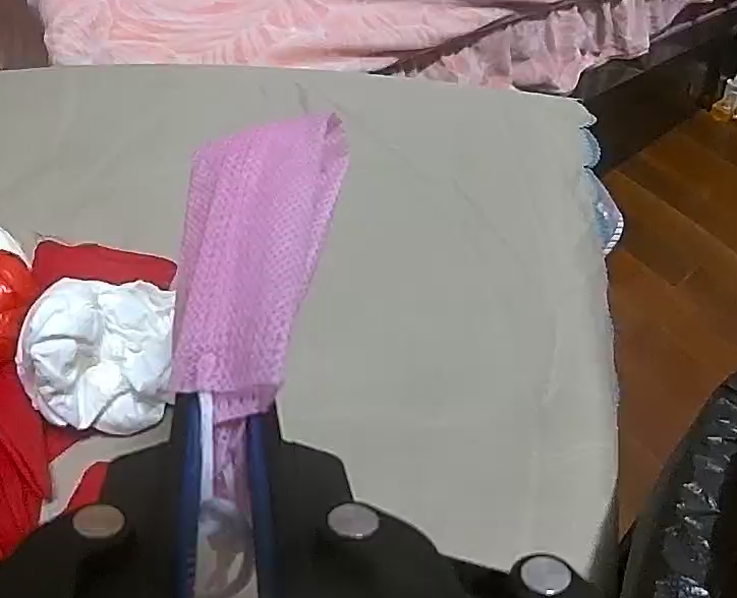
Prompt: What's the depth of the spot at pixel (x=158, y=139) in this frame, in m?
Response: I'd estimate 0.37m.

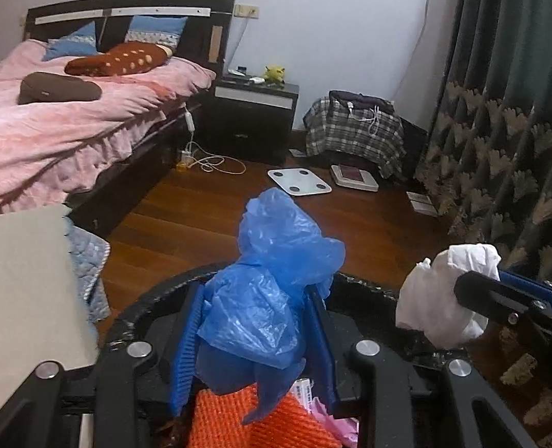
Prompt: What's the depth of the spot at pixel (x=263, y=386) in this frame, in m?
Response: I'd estimate 0.12m.

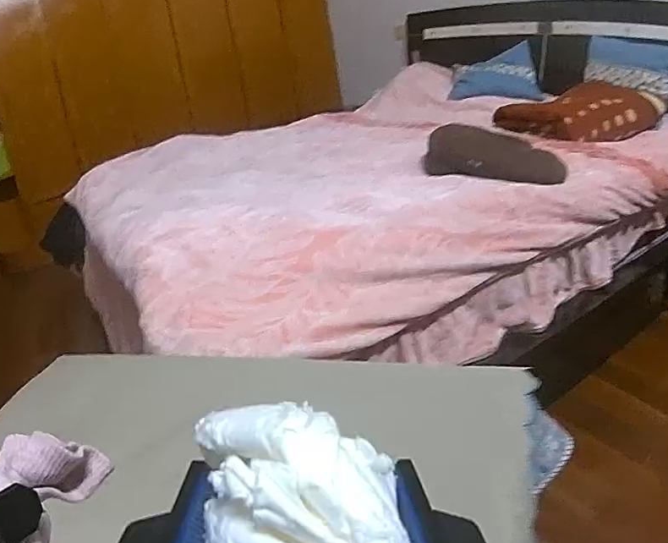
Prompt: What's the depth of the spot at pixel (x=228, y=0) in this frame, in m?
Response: I'd estimate 3.05m.

